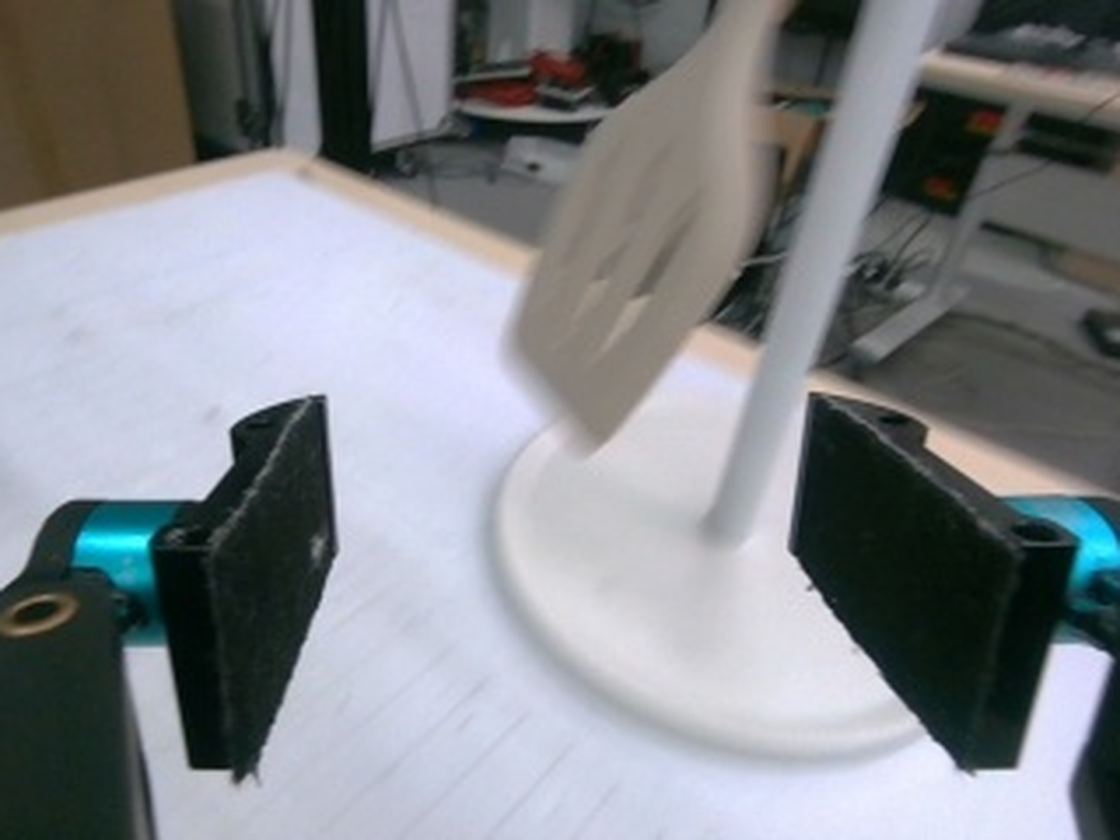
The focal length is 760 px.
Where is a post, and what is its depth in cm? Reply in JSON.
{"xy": [817, 264], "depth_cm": 25.8}
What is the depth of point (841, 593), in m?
0.094
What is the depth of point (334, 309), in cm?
50.3
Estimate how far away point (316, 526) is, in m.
0.095
